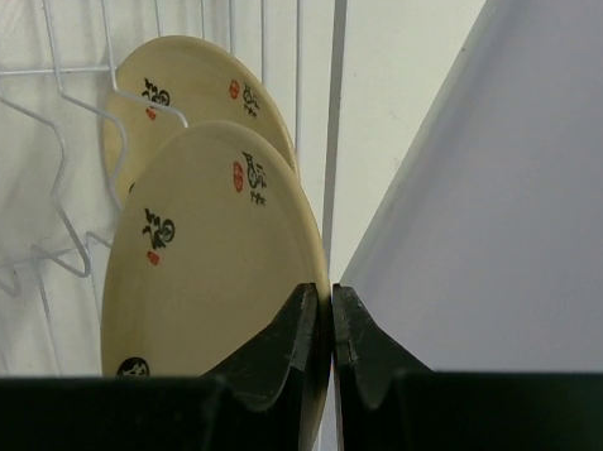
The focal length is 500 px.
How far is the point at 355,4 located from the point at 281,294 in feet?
1.006

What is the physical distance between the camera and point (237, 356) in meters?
0.090

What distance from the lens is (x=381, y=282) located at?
20.65 inches

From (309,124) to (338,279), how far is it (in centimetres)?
17.4

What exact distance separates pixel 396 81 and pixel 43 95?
29.3 centimetres

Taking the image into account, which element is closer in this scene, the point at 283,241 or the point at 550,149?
the point at 283,241

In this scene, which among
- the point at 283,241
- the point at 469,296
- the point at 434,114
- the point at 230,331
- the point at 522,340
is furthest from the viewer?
the point at 434,114

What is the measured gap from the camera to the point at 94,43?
0.298m

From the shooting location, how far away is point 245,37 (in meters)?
0.355

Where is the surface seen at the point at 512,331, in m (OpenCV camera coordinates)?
(0.179, 0.090, 0.413)

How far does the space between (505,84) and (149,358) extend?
16.97 inches

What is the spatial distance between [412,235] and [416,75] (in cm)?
16.0

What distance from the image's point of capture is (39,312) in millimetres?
339

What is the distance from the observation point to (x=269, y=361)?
0.087 m

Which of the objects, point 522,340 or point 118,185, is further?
point 522,340

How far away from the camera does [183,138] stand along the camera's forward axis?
0.204m

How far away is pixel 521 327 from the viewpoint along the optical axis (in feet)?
1.343

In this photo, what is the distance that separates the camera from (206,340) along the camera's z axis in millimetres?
205

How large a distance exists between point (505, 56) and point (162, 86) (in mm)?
378

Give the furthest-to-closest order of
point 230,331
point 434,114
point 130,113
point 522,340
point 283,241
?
point 434,114, point 522,340, point 130,113, point 230,331, point 283,241

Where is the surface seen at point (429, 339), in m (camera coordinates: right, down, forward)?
(0.121, 0.108, 0.467)

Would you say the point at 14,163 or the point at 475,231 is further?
the point at 475,231

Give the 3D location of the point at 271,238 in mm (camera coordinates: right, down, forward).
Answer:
(-10, 4, 174)
